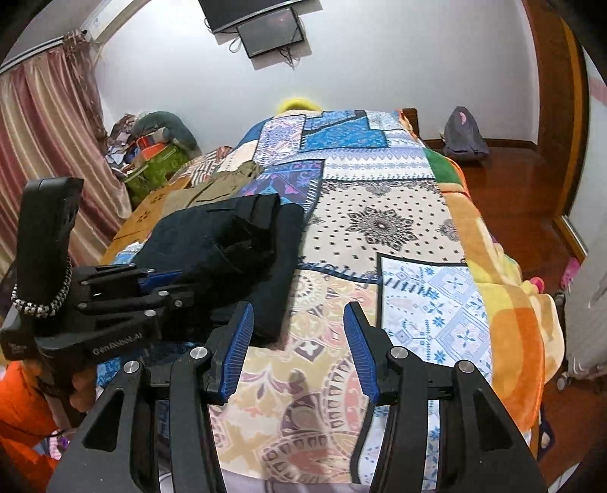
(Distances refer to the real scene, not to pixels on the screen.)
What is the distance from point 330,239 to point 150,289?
216 millimetres

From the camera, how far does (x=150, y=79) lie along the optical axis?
1288mm

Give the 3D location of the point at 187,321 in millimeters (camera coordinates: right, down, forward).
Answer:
(-93, 60, 183)

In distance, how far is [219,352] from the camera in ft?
0.259

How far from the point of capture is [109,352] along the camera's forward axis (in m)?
0.087

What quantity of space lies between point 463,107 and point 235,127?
1.783 m

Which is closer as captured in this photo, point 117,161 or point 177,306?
point 177,306

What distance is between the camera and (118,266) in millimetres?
170

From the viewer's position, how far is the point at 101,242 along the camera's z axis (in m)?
1.341

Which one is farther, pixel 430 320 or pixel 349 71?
pixel 349 71

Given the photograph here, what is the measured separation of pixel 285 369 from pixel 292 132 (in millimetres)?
773

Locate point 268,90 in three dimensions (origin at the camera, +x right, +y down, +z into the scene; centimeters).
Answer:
(-19.5, -116.5, 139.7)

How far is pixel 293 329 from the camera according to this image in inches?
7.46

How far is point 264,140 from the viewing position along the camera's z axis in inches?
30.88

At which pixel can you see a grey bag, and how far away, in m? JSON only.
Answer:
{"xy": [465, 133], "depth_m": 1.112}

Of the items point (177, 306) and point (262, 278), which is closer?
point (177, 306)

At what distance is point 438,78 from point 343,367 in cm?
189.6

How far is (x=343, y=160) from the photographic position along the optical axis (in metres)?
0.475
